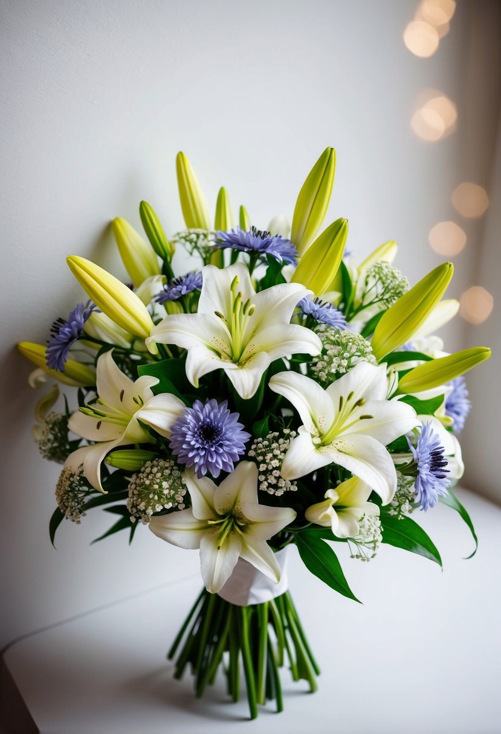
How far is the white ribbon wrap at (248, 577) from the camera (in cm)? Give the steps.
Opposite edges: (218, 591), (287, 577)
Actual span: about 8.7 cm
Span in pixels = sqrt((287 - 218)^2 + (591 - 577)^2) = 70 px
Focal length: about 580 px
Depth = focal length * actual span / span in pixels = 580 * 8.7 / 70 = 72.1 cm
